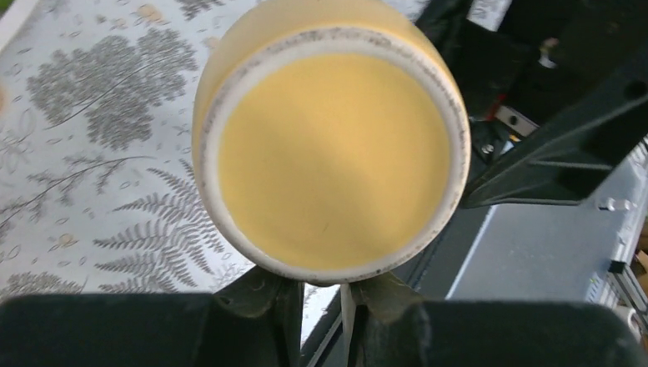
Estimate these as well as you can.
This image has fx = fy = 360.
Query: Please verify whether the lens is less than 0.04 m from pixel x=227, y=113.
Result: no
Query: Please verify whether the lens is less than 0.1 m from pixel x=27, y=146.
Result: no
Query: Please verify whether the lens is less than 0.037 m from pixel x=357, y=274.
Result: no
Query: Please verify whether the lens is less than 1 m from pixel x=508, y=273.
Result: yes
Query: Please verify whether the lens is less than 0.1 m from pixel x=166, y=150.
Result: no
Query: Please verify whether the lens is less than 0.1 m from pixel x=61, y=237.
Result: no
